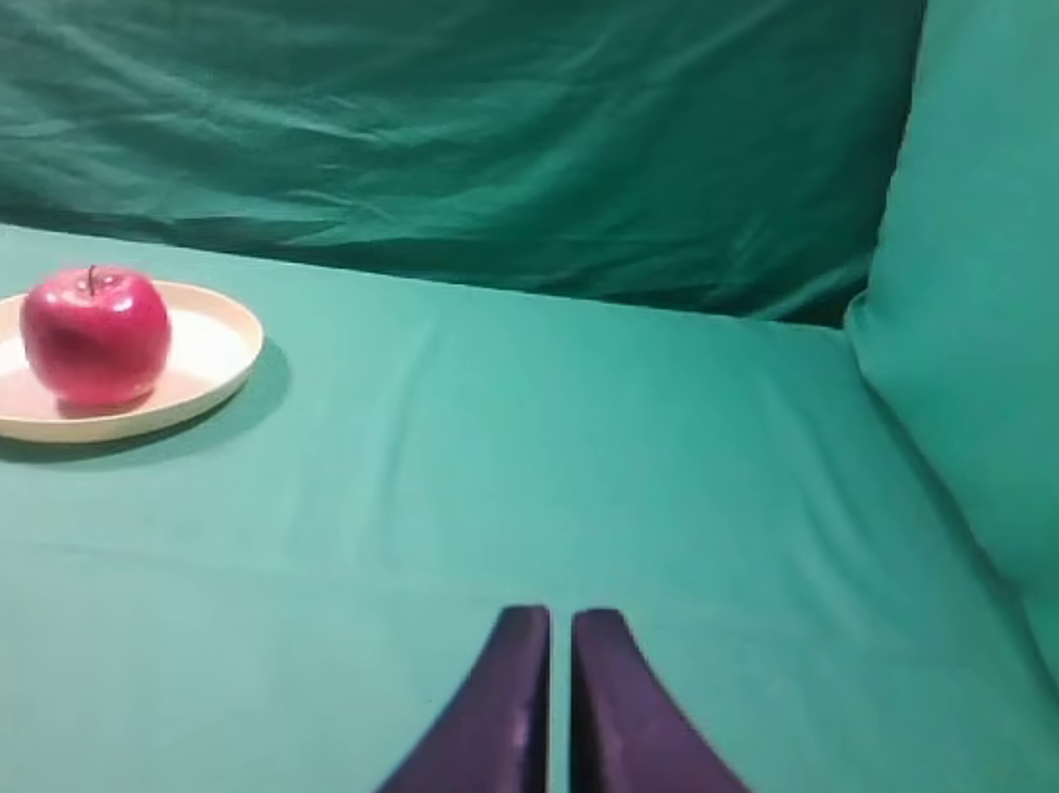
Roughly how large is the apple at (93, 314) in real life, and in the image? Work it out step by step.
Physical size ≈ 8.0 cm
Edges: (85, 266), (108, 404)
Size in pixels = √((108 - 85)² + (404 - 266)²) = 140 px
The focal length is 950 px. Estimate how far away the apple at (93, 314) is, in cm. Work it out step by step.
Depth = focal length · physical size / size in pixels = 950 · 8.0 / 140 = 54.3 cm
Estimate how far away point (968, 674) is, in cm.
43.3
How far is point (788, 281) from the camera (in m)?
0.766
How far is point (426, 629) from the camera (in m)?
0.428
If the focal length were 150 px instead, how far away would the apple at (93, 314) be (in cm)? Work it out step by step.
Depth = focal length · physical size / size in pixels = 150 · 8.0 / 140 = 8.6 cm
